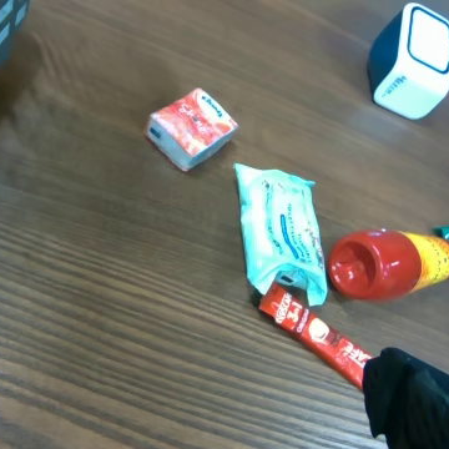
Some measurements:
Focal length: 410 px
> Sideways adjustment for the packet @ (x=283, y=250)? Round it.
Right: 8 centimetres
> Sideways adjustment for the red bottle? Round it.
Right: 16 centimetres
> How much more must the gripper move forward for its fingers to be level with the red bottle? Round it.
20 centimetres
> Determine the axial distance between the fingertips and the packet @ (x=283, y=250). Round it.
20 centimetres
